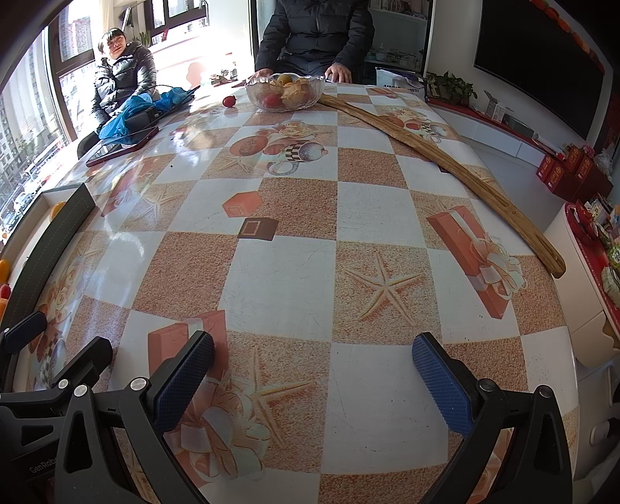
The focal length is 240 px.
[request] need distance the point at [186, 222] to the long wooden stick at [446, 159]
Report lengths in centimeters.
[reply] 25.2 cm
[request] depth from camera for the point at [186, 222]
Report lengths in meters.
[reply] 0.162 m
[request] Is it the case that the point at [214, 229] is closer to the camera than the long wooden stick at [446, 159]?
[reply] Yes
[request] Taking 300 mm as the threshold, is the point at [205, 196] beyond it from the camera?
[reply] No
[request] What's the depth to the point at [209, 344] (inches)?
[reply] 4.1 in
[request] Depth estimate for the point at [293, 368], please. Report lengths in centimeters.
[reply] 10.6 cm
